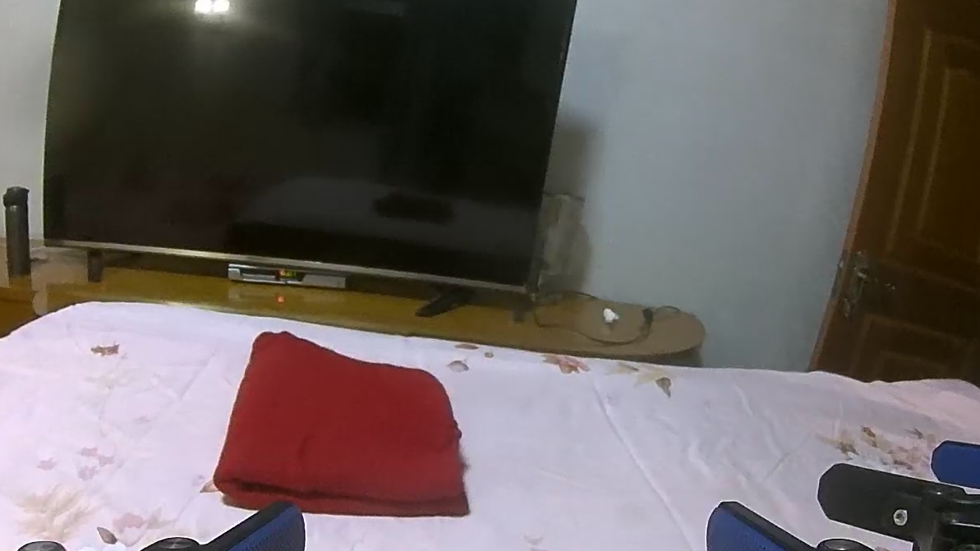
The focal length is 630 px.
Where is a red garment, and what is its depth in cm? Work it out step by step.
Pixel: (344, 429)
Opposite edges: (229, 417), (461, 436)
Apparent size = √((461 − 229)² + (436 − 417)²) = 233 px
Physical size ≈ 24.8 cm
Distance from the camera = focal length × physical size ÷ apparent size = 630 × 24.8 ÷ 233 = 67.1 cm
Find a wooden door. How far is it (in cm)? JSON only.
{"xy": [936, 186], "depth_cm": 154.7}
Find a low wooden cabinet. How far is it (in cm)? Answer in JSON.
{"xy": [344, 301], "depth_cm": 133.9}
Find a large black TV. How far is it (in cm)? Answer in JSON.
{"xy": [311, 121], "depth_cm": 122.3}
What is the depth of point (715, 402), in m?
0.896
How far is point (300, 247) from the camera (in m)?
1.328
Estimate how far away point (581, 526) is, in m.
0.567
